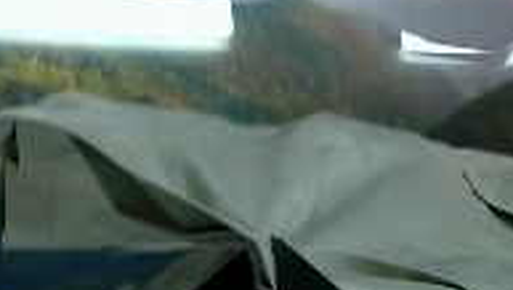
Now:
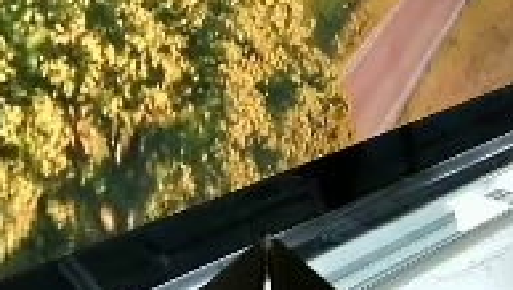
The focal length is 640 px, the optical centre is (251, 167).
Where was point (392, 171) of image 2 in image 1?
out of view
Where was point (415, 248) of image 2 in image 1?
out of view
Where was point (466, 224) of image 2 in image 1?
out of view
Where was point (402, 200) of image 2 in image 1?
out of view
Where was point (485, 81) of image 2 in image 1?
out of view
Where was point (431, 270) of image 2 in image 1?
out of view
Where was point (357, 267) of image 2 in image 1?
out of view
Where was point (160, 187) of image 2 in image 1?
out of view
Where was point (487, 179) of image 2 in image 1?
out of view
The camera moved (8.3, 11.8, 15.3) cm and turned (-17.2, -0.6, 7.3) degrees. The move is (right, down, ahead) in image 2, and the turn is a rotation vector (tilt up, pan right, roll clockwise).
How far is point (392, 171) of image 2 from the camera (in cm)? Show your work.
Match in image 1: out of view, so can't triangulate
Depth by eye ≈ 43.7 cm
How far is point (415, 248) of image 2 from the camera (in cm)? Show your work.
Match in image 1: out of view, so can't triangulate
Depth by eye ≈ 45.4 cm
